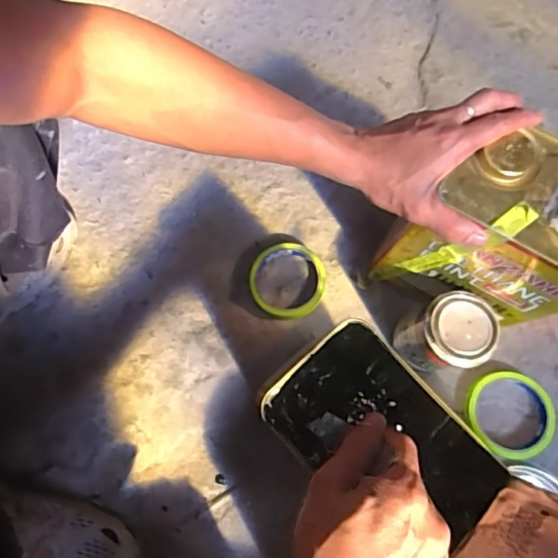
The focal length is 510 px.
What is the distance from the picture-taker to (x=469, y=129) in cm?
40.9

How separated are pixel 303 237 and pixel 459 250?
24.3 cm

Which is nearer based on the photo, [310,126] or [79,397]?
[310,126]

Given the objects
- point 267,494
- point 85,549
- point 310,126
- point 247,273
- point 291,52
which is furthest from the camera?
point 291,52

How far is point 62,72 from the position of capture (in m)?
0.287

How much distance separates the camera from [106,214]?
69.5 cm

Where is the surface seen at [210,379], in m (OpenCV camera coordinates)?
(-0.085, 0.120, 0.615)

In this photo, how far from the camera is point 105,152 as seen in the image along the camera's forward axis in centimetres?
73.0

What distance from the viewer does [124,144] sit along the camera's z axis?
73.0cm

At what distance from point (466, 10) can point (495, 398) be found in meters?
0.622

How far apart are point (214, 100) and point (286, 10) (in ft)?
1.969

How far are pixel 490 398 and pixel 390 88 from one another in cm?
47.0

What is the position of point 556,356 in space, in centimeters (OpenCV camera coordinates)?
(33.9, 9.4, 65.3)

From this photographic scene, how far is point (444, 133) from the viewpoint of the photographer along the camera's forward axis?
40.6 cm

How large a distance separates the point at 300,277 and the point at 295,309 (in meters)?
0.051

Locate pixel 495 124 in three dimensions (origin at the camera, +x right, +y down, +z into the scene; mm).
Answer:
(173, -125, 412)

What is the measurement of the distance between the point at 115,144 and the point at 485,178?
1.738 feet

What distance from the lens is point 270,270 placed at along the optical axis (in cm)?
65.3

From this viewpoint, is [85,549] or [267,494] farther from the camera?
[267,494]

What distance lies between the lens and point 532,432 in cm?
63.3

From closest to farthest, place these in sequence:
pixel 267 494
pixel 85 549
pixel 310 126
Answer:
pixel 310 126 < pixel 85 549 < pixel 267 494

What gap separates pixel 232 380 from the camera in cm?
61.9

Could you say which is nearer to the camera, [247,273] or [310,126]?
[310,126]
